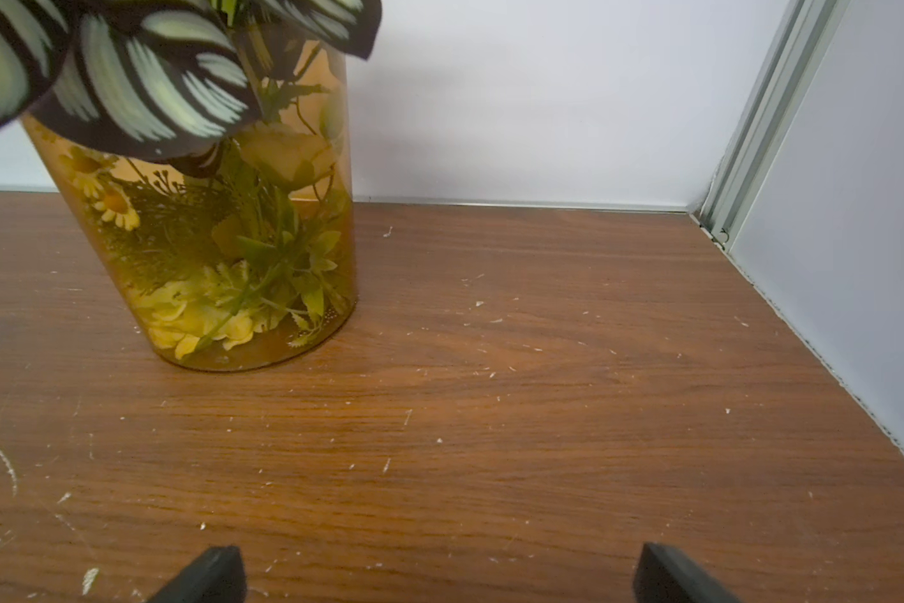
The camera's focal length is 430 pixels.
The lateral correction needed for the amber vase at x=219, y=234 is to the left.
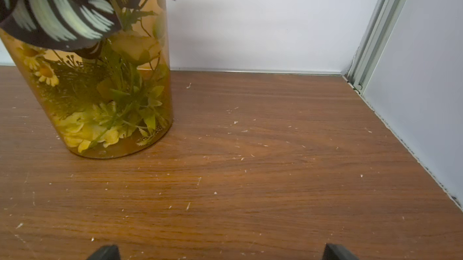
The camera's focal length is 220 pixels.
The lateral correction needed for the amber vase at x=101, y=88 is to the left.
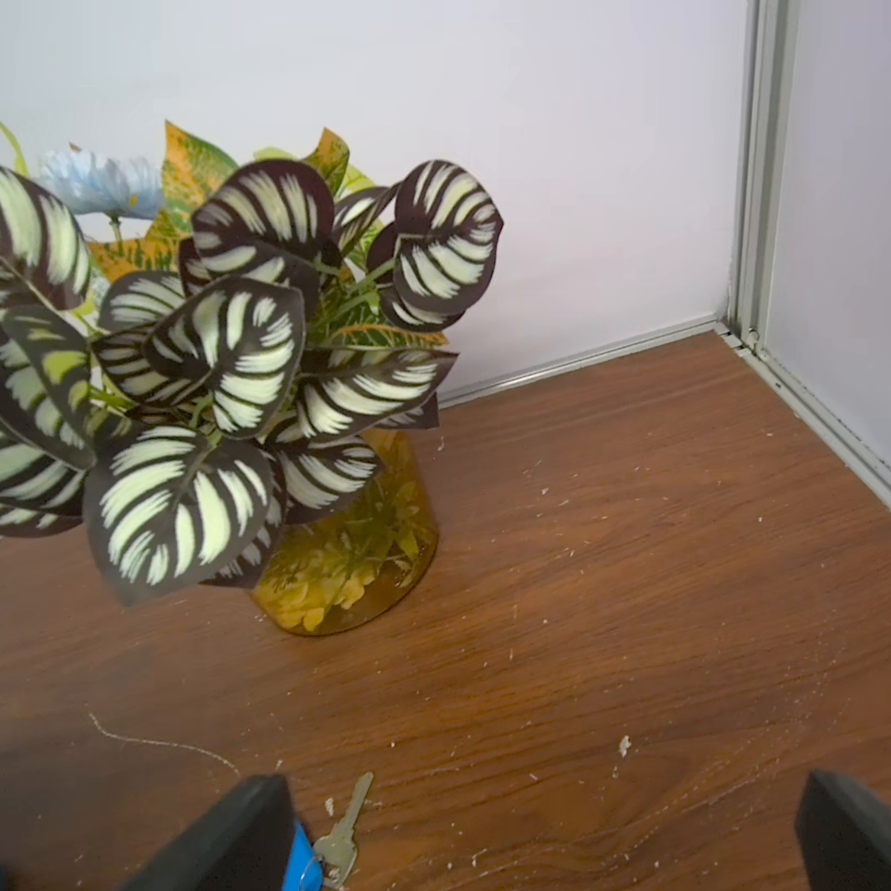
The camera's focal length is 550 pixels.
The lateral correction needed for the potted plant is to the left.
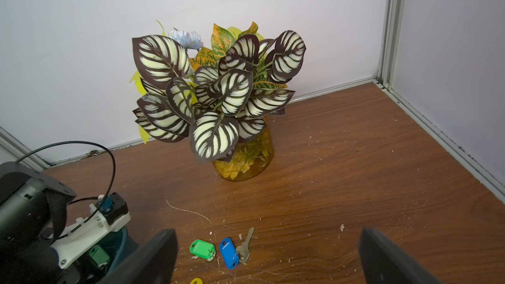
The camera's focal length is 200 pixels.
The lateral correction needed for the green-tagged key at x=202, y=248 is to the left.
